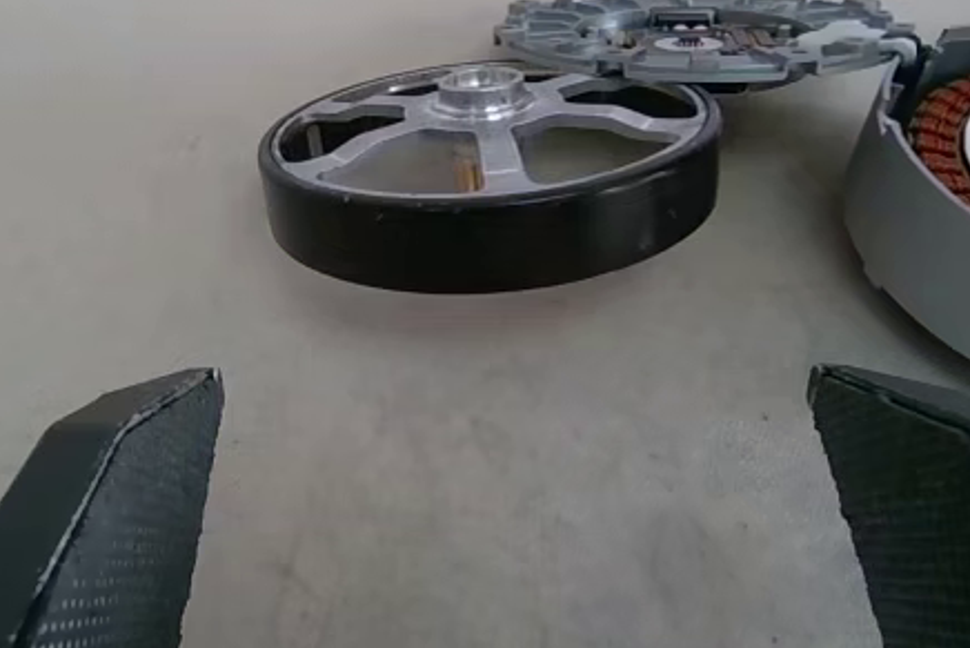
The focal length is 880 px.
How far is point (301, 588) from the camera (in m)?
0.125
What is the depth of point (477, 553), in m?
0.129
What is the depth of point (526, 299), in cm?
16.8
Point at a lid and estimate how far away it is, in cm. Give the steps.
Pixel: (681, 34)
Edges: (495, 34), (908, 34)
Apparent size = 908 - 495 = 413 px
Actual size ≈ 8.9 cm
Depth = focal length · actual size / apparent size = 880 · 8.9 / 413 = 19.0 cm
